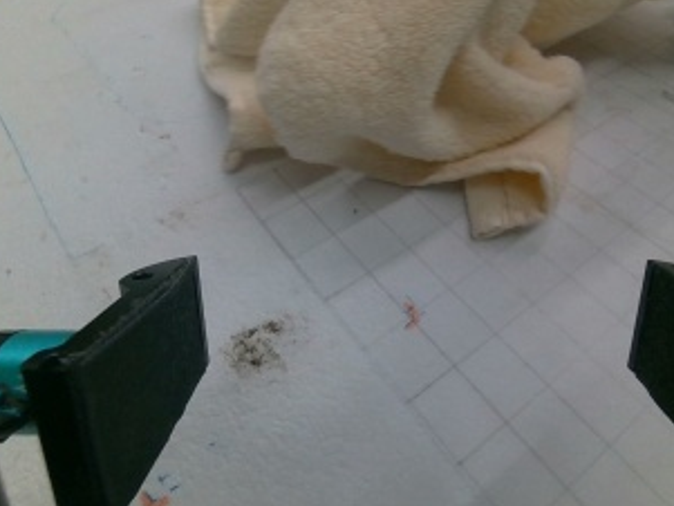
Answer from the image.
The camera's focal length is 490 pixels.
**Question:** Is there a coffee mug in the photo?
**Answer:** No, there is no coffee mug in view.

**Question:** Along the viewing direction, how far away is the towel seen at (422, 77)? Use m.
**Answer:** 0.170 m

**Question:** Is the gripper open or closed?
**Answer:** The gripper is open, with a wide gap between its two black fingers.

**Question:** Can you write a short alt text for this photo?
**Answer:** A crumpled cream towel lies on a smudged white surface marked with a grid, seen between two black gripper fingers.

